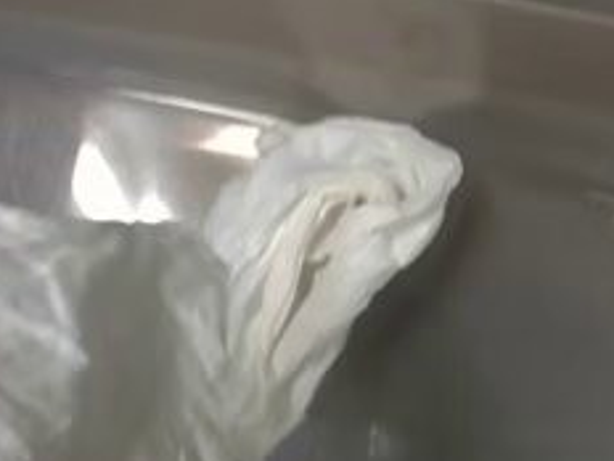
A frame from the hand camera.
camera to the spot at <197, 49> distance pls 23.8 cm
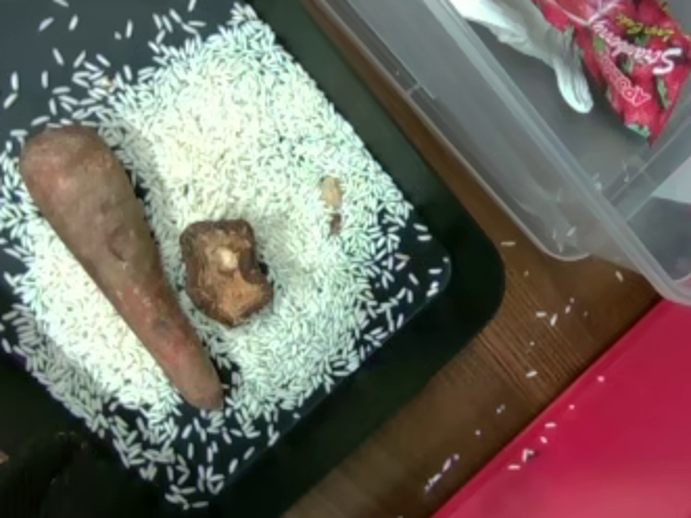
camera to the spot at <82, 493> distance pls 9.7 cm
